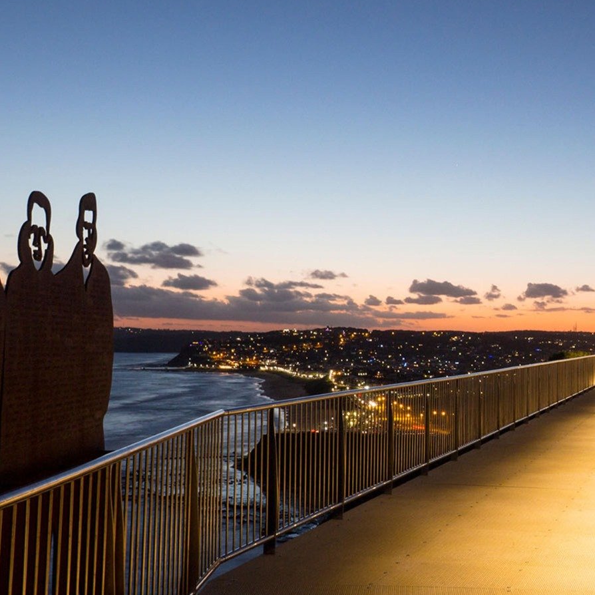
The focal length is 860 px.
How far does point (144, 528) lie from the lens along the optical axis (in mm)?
4800

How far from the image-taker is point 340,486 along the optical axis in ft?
28.0

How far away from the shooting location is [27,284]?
1002 centimetres

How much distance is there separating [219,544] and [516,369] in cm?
1140

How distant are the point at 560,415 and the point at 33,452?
12.9m

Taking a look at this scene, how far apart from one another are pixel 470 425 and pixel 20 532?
7.73 m

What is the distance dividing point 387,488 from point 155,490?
4.98 meters

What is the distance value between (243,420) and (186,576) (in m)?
1.51

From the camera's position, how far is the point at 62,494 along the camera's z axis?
3.57 meters

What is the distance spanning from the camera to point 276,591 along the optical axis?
6048 millimetres

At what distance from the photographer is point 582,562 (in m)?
6.85

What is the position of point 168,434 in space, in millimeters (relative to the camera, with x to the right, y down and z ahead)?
(-755, 798, 4990)

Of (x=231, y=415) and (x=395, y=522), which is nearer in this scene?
(x=231, y=415)

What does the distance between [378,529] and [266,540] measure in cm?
133

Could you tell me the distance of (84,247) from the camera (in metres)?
11.7

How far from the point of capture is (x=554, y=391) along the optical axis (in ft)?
69.2

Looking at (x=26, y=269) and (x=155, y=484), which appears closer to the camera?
(x=155, y=484)

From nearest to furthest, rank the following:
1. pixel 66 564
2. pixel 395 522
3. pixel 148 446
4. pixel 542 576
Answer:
pixel 66 564, pixel 148 446, pixel 542 576, pixel 395 522

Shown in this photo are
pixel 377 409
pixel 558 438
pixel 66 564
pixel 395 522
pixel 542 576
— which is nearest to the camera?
pixel 66 564

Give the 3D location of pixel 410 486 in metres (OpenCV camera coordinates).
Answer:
(1.37, 2.27, 10.39)

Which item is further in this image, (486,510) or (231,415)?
(486,510)

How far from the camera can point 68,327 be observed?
10.9 meters

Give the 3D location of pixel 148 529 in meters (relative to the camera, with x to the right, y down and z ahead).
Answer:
(-0.85, 1.32, 4.86)
